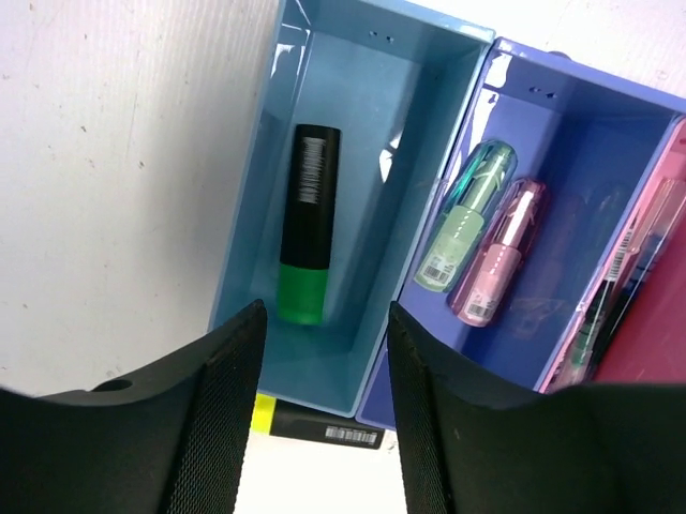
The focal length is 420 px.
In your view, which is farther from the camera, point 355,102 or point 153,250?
point 153,250

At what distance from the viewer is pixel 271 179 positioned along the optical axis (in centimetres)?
21.9

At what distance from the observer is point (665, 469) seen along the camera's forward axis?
3.0cm

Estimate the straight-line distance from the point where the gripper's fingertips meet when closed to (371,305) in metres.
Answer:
0.073

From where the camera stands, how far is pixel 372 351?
18.3cm

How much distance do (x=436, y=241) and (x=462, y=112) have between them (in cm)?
8.5

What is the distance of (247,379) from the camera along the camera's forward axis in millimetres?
119

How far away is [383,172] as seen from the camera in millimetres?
225

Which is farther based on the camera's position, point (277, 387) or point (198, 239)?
point (198, 239)

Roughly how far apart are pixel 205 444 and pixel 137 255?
0.195m

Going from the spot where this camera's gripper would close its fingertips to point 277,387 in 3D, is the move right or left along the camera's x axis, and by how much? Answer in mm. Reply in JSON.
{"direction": "left", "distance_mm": 25}

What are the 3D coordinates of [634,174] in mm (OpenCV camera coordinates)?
(113, -35, 161)

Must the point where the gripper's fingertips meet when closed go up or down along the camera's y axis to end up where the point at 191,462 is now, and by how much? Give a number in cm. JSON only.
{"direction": "down", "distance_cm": 2.0}

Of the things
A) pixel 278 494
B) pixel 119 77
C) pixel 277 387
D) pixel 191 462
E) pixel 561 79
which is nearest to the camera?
pixel 191 462

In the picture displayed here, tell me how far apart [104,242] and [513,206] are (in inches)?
9.19

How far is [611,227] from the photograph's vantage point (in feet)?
0.543

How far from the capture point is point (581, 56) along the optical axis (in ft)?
0.680

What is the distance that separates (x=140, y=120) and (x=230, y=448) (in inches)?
7.50

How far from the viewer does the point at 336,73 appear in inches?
8.28

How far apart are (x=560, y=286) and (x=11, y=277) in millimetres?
310

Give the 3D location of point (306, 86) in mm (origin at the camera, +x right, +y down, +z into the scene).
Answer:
(-19, -90, 213)

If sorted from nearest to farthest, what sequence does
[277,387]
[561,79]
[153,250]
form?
[561,79] < [277,387] < [153,250]

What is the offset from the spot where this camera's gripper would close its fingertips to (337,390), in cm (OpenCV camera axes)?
(0.3, 4.6, 5.7)

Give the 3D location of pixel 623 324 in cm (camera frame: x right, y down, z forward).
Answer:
(16.2, 3.6, 24.1)

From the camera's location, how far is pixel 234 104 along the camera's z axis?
22.0 centimetres

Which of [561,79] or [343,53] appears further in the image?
[343,53]

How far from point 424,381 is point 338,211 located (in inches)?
6.34
